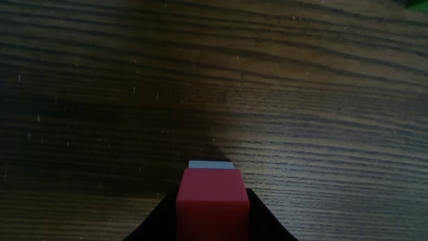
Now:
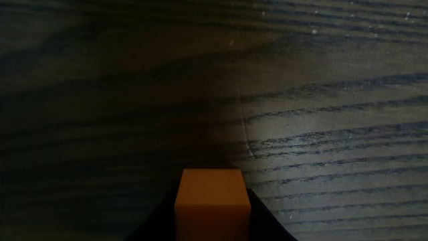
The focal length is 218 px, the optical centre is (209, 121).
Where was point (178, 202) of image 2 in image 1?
on the gripper
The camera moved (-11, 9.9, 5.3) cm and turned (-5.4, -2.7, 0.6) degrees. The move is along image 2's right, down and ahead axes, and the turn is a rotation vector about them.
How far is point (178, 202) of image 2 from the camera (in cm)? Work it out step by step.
In image 1: it moves with the camera, so can't triangulate
Depth by eye ~ 7.6 cm
